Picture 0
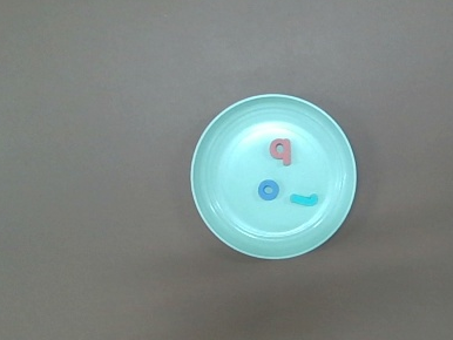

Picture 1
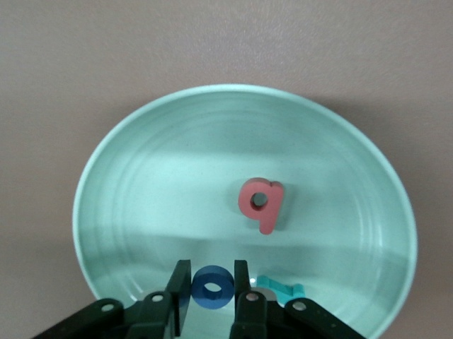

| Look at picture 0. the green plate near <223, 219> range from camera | 563 millimetres |
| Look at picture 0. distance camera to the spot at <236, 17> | 558 millimetres |
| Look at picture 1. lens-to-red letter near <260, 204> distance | 168 millimetres |
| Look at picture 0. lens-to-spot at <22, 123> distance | 599 millimetres |
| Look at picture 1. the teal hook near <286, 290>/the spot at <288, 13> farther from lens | the teal hook near <286, 290> |
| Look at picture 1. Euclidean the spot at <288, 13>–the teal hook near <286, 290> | 168 millimetres |
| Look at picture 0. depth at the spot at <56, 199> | 601 millimetres |
